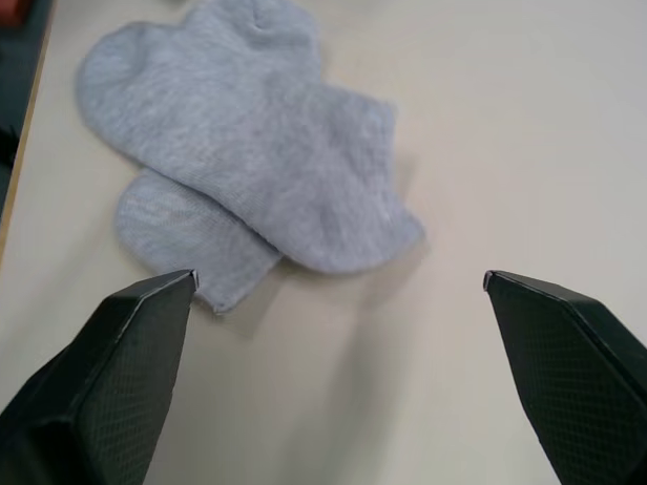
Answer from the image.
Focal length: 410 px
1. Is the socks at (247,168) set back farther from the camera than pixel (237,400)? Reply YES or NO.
YES
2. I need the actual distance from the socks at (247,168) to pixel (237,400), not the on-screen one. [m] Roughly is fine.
roughly 0.09 m
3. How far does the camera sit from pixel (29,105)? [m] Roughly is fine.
roughly 0.19 m
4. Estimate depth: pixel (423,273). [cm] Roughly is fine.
roughly 16 cm
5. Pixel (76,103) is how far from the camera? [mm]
roughly 190 mm
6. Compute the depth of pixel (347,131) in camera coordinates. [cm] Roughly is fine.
roughly 18 cm
